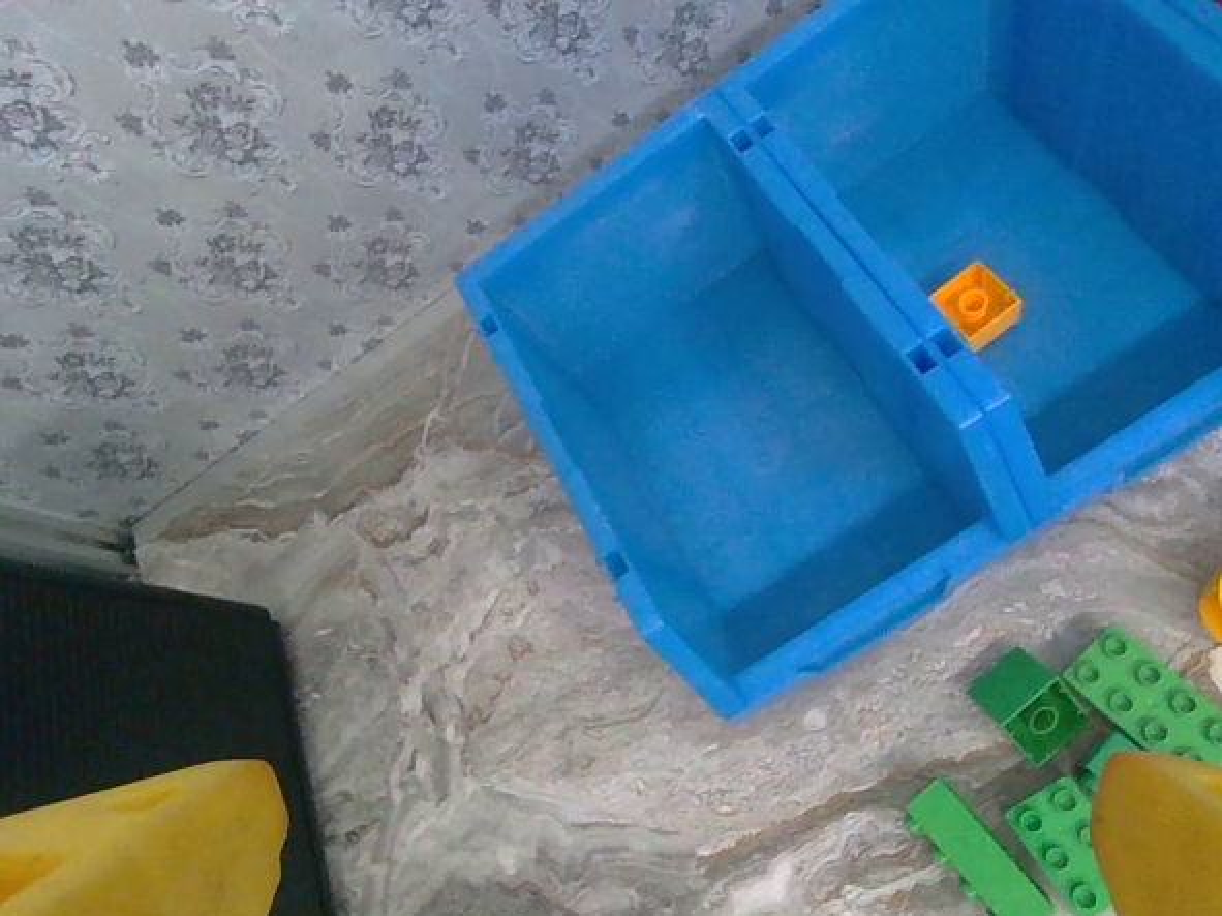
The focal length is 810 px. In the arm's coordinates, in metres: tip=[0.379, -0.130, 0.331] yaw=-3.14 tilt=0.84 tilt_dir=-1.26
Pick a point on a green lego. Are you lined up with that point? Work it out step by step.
Green lego: pixel (939, 815)
Where the gripper would land if it went straight down: (904, 789)
Gap right in the image ≈ 0.016 m
Gap up in the image ≈ -0.010 m
Image right, in the arm's axes = (cos(yaw), sin(yaw)) = (cos(-3.14), sin(-3.14)) = (-1.000, -0.002)
Image up, in the arm's axes = (-sin(yaw), cos(yaw)) = (0.002, -1.000)
Move = gap right × image right + gap up × image up = 0.016 × (-1.000, -0.002) + (-0.010) × (0.002, -1.000) = (-0.016, 0.010) m
Target = tip + move = (0.379, -0.130) + (-0.016, 0.010) = (0.363, -0.120) m
Distance to move = √((-0.016)² + 0.010²) = 0.019 m
Lined up (within 0.02 m)? 0.019 < 0.02, so yes
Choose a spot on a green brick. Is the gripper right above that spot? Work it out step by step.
Green brick: pixel (1165, 714)
Where the gripper would land if it went straight down: (904, 789)
Gap right in the image ≈ 0.108 m
Gap up in the image ≈ 0.029 m
Image right, in the arm's axes = (cos(yaw), sin(yaw)) = (cos(-3.14), sin(-3.14)) = (-1.000, -0.002)
Image up, in the arm's axes = (-sin(yaw), cos(yaw)) = (0.002, -1.000)
Move = gap right × image right + gap up × image up = 0.108 × (-1.000, -0.002) + 0.029 × (0.002, -1.000) = (-0.108, -0.029) m
Target = tip + move = (0.379, -0.130) + (-0.108, -0.029) = (0.271, -0.159) m
Distance to move = √((-0.108)² + (-0.029)²) = 0.112 m
Lined up (within 0.02 m)? 0.112 ≥ 0.02, so no
